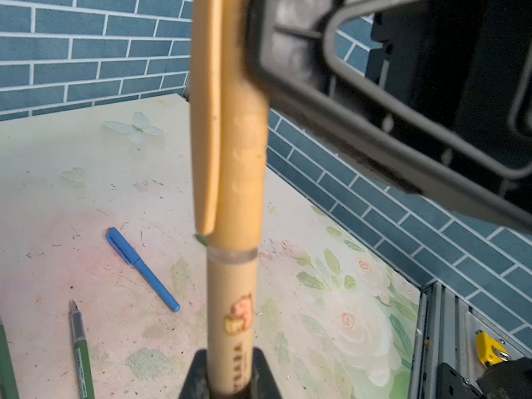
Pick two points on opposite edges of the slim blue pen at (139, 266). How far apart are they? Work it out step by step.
True size ≈ 13.5 cm
Edge pixels: (108, 230), (178, 311)
Apparent size = √((178 - 108)² + (311 - 230)²) = 107 px
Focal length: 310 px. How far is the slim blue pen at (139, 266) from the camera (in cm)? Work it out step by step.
Depth = focal length × true size / apparent size = 310 × 13.5 / 107 = 39.1 cm
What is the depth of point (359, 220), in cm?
70.1
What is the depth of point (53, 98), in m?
0.541
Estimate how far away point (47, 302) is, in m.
0.329
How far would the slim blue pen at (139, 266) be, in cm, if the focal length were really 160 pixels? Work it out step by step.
Depth = focal length × true size / apparent size = 160 × 13.5 / 107 = 20.2 cm
